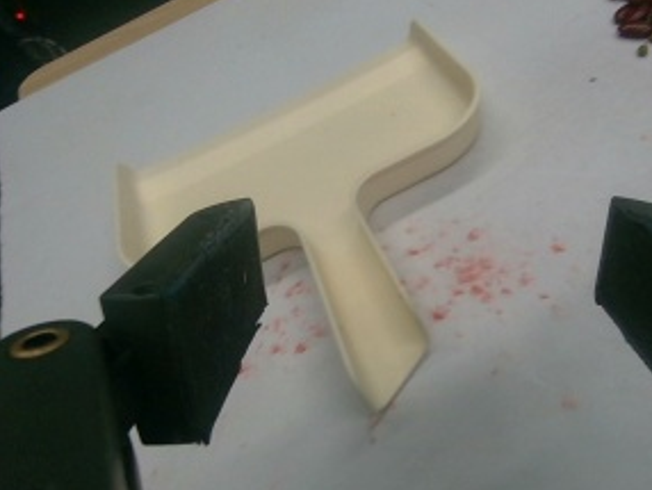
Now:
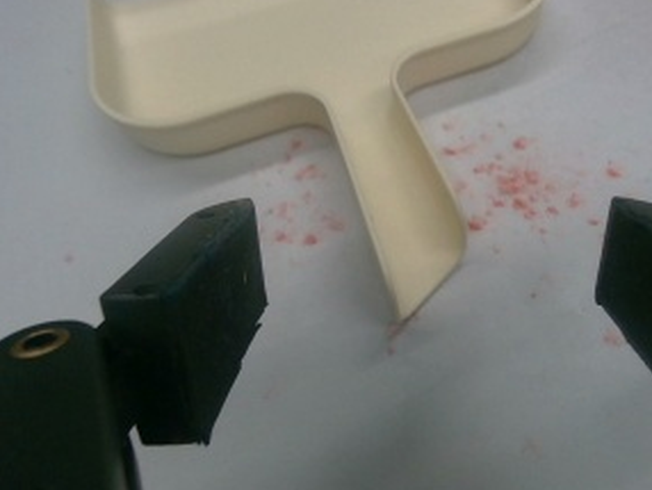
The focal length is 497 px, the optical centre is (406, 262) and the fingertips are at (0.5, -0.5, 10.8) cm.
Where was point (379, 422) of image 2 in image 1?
out of view
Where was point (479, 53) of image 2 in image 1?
[429, 162]
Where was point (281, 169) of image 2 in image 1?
[273, 290]
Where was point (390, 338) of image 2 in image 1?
[372, 428]
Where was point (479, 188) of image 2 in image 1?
[441, 280]
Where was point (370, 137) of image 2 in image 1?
[345, 250]
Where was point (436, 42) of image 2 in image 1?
[387, 162]
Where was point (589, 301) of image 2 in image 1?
[544, 371]
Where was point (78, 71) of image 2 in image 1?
[110, 233]
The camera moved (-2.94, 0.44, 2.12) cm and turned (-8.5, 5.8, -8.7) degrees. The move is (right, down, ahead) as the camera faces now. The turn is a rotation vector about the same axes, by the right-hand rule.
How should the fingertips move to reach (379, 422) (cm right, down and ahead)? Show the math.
Same point in image 1: out of view, so can't triangulate
Depth ≈ 13.4 cm
Right of the camera = (x − centre x) × depth / focal length = (379 − 406) × 13.4 / 497 = -0.7 cm
Down from the camera = (y − centre y) × depth / focal length = (422 − 262) × 13.4 / 497 = 4.3 cm
Offset = (right, down, depth) − fingertips = (-0.7, 4.3, 13.4) − (0.5, -0.5, 10.8) = (-1.2, 4.8, 2.6) cm
Between the fingers? no
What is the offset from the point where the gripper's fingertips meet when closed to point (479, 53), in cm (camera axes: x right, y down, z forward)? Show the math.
Same point in image 1: (429, 162)
Lens distortion: small
Without the rotation = (429, 162) rotated by (8.5, -5.8, 8.7) degrees = (400, 84)
Shift in x = 400 − 479 = -79 px
Pixels from centre = 400 − 406 = -6 px
Depth = (focal length × move right − pixels from centre × move ahead) / shift = (497 × (-2.94) − (-6) × 2.12) / (-79) = (-1461.18 − (-12.72)) / (-79) = -1448.46 / (-79) = 18.3 cm
Right of the camera = (x − centre x) × depth / focal length = (479 − 406) × 18.3 / 497 = 2.7 cm
Down from the camera = (y − centre y) × depth / focal length = (53 − 262) × 18.3 / 497 = -7.7 cm
Offset = (right, down, depth) − fingertips = (2.7, -7.7, 18.3) − (0.5, -0.5, 10.8) = (2.2, -7.2, 7.5) cm
Between the fingers? no
